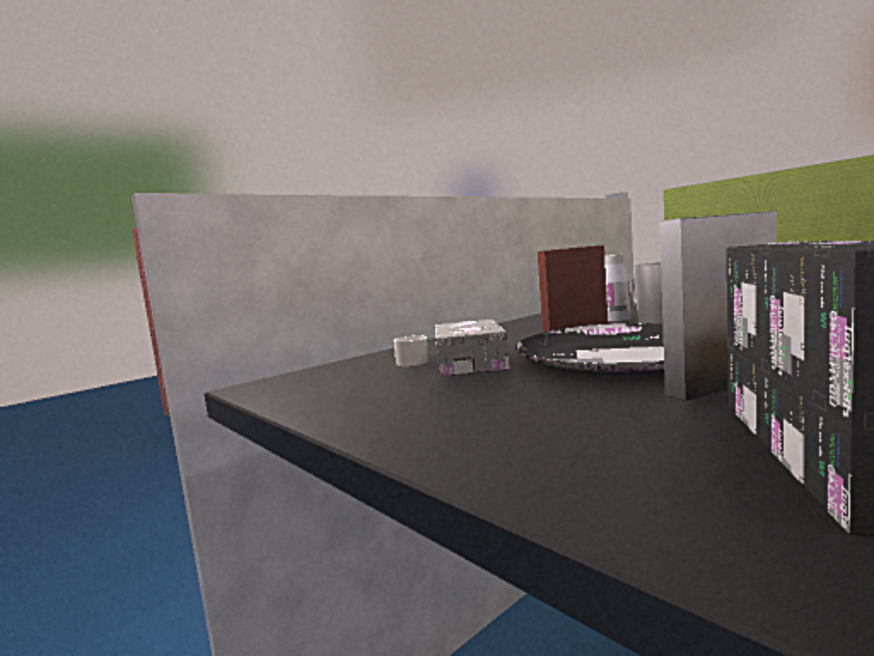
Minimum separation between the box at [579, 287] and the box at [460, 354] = 11.3 cm
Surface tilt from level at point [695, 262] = 90°
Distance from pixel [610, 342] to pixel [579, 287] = 12.6 cm
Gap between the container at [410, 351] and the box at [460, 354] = 1.1 cm
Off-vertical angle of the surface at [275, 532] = 0°
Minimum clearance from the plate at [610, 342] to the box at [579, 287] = 5.7 cm
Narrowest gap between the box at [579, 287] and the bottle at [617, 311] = 3.5 cm
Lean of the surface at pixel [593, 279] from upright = 0°
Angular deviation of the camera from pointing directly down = 82°
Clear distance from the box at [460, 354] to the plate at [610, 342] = 1.1 cm
